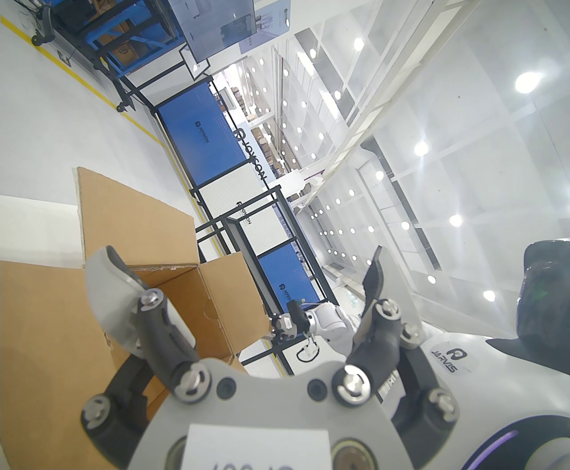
### Depth estimate for the box near (58, 358), please.
15 cm

### How far would I have to move to get from the box near (58, 358) to the white label near (458, 361) in a straight line?
58 cm

### How wide does the hand have to open to take the white label near (458, 361)?
8 cm

### Can you tell how far the white label near (458, 361) is from the camera?
37 cm

